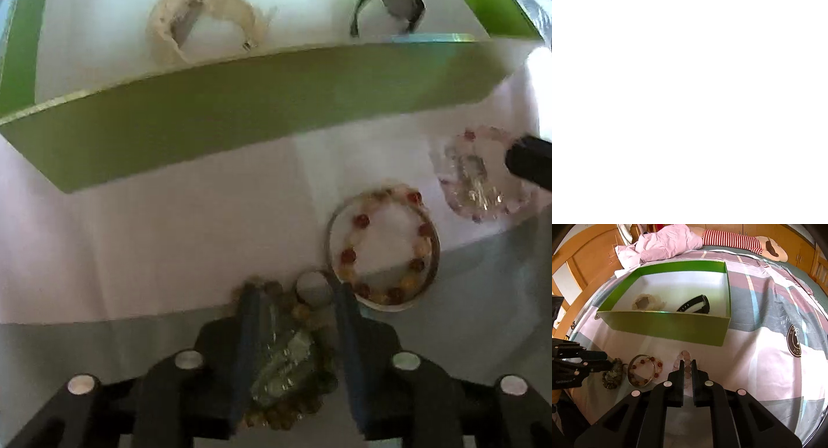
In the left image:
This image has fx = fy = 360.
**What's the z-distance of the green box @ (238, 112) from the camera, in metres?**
The camera is 0.143 m from the green box @ (238, 112).

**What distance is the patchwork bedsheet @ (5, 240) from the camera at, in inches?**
Roughly 5.7 in from the viewpoint.

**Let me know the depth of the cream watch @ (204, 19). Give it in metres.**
Estimated at 0.190 m.

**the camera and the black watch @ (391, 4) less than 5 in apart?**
No

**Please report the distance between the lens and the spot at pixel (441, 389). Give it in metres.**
It's roughly 0.066 m from the lens.

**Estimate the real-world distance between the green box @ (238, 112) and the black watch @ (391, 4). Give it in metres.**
About 0.163 m.

